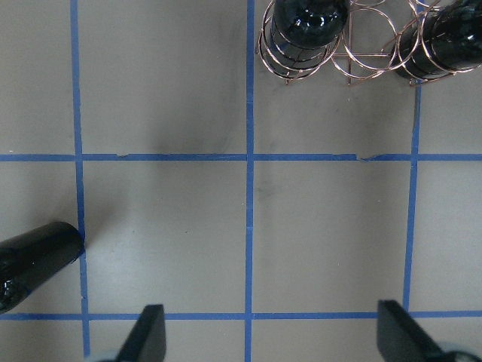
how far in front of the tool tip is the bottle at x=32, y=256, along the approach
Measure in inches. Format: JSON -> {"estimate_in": 9}
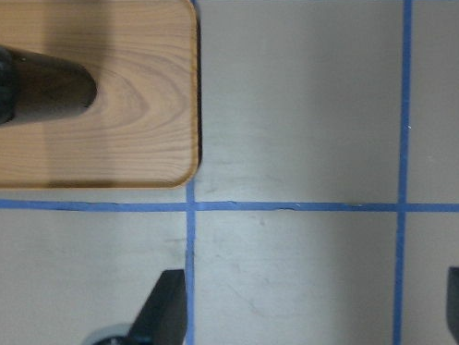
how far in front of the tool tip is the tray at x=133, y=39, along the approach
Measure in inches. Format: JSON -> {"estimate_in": 13}
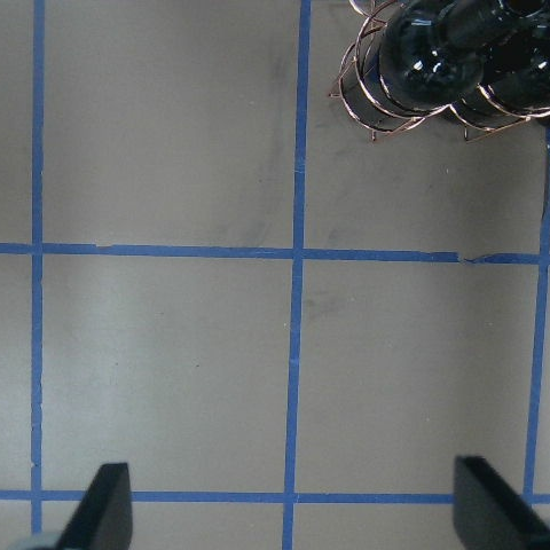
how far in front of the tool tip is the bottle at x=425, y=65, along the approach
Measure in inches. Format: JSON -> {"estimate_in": 7}
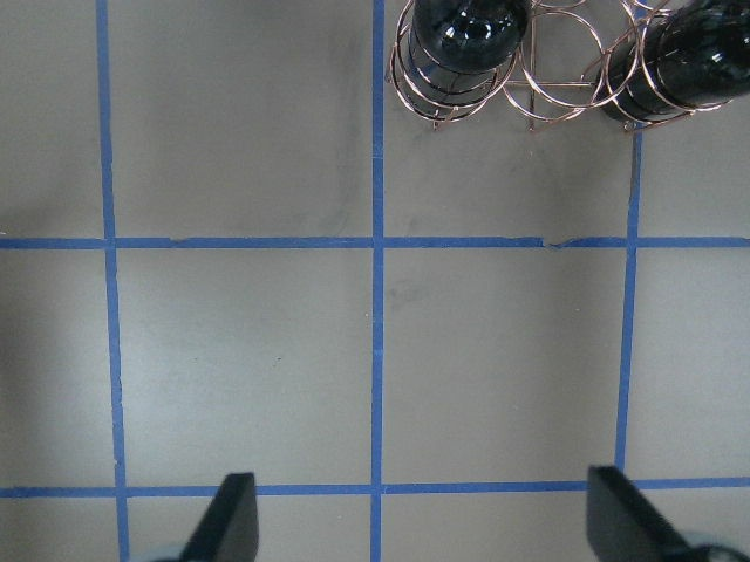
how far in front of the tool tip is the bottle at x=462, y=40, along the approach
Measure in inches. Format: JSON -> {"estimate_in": 7}
